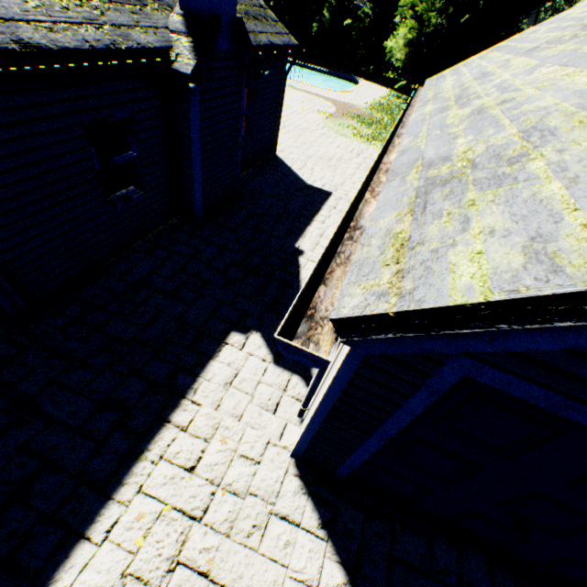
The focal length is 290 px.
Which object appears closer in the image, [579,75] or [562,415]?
[562,415]

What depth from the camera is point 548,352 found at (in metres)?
1.70

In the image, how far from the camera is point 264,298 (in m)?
6.12

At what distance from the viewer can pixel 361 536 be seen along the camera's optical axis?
361 centimetres

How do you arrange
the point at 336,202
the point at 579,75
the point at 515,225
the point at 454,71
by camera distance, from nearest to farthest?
the point at 515,225
the point at 579,75
the point at 454,71
the point at 336,202

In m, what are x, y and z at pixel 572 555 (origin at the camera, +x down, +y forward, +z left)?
(2.76, 3.10, -2.95)

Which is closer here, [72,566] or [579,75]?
[579,75]

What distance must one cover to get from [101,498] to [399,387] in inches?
143

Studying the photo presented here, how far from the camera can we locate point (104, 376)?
4.38 m

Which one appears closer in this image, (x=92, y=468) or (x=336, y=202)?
(x=92, y=468)

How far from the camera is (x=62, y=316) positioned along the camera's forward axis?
16.2 ft

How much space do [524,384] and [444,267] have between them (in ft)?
4.23

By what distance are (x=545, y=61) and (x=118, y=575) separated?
25.0 feet

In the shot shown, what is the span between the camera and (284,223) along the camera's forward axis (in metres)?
8.33

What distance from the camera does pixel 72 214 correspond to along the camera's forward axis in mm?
4906

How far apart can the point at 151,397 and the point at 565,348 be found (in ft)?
15.2

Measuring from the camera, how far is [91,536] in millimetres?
3162

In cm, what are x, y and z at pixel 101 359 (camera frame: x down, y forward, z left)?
(102, 455, 298)

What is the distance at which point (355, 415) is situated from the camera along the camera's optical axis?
2848mm

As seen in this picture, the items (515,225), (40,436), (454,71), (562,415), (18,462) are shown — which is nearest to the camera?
(515,225)

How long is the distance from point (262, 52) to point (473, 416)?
9.67 meters

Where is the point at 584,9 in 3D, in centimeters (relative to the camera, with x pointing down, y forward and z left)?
(-593, 613, -608)

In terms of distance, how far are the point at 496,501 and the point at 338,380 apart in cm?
219
